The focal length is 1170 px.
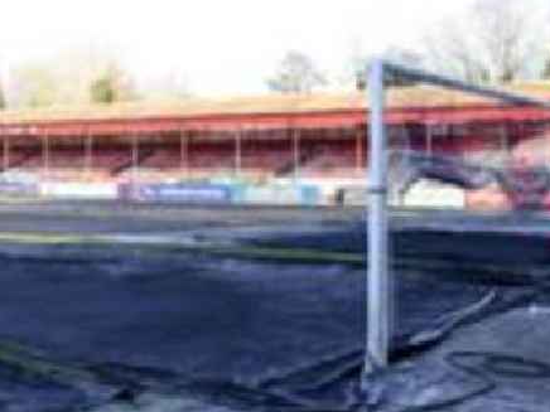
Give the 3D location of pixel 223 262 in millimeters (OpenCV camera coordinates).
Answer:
(-785, 872, 17906)

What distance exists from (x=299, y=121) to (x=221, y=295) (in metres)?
45.3

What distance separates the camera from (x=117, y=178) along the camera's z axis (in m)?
63.3

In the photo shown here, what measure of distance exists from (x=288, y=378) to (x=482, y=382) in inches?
55.4

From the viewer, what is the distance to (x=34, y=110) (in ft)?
227

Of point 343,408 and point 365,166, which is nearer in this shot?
point 343,408

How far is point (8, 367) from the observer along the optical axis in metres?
8.77

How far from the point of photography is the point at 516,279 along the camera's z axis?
1533 centimetres

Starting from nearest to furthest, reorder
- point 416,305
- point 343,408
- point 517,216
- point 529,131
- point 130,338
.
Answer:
point 343,408 < point 130,338 < point 416,305 < point 517,216 < point 529,131

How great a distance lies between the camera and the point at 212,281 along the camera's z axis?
49.4 ft

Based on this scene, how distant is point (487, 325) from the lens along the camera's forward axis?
10.9 meters

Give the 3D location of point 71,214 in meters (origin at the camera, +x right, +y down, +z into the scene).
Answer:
(-6.50, 0.28, 37.10)

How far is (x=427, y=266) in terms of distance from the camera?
55.7 ft

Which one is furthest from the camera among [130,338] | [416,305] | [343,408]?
[416,305]

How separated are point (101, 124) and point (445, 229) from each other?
133 feet

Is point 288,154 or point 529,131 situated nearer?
point 529,131

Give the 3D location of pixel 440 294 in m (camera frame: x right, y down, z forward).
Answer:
(1.94, 1.03, 13.65)

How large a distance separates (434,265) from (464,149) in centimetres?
3433

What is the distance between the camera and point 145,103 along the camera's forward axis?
64.0m

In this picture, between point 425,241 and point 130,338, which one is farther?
point 425,241

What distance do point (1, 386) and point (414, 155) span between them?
15.8ft

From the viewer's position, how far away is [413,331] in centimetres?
1053

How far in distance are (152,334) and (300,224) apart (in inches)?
777
